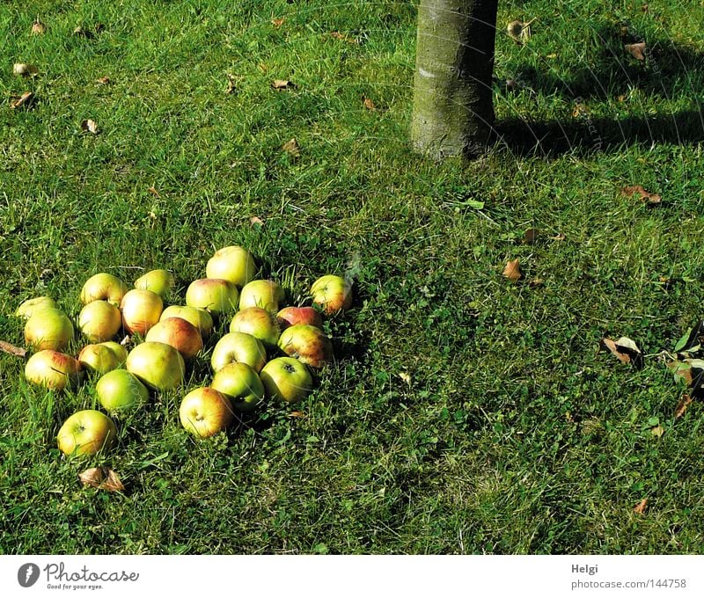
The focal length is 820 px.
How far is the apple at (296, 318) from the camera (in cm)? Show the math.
Edge pixels: (276, 317), (321, 317)
Real size: about 19.1 cm
Size in pixels = 321 - 276 = 45 px
Distance = focal length * real size / size in pixels = 820 * 19.1 / 45 = 348.0 cm
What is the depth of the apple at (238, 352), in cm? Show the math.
Edge pixels: (211, 353), (266, 353)
Real size: about 22.2 cm
Size in pixels = 266 - 211 = 55 px
Distance = focal length * real size / size in pixels = 820 * 22.2 / 55 = 331.0 cm
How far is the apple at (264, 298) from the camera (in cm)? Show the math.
Edge pixels: (239, 296), (284, 296)
Real size: about 20.2 cm
Size in pixels = 284 - 239 = 45 px
Distance = focal length * real size / size in pixels = 820 * 20.2 / 45 = 368.1 cm
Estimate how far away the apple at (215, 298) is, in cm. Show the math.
Edge pixels: (185, 296), (238, 296)
Real size: about 23.6 cm
Size in pixels = 238 - 185 = 53 px
Distance = focal length * real size / size in pixels = 820 * 23.6 / 53 = 365.1 cm
